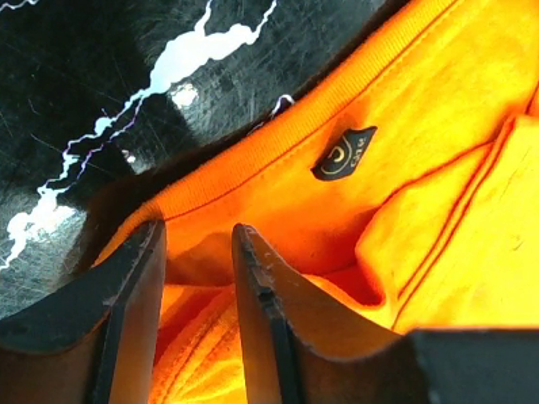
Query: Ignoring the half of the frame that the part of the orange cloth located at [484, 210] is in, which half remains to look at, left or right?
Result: left
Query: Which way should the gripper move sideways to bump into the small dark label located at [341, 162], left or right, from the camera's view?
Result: right
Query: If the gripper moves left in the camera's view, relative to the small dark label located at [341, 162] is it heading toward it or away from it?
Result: away from it
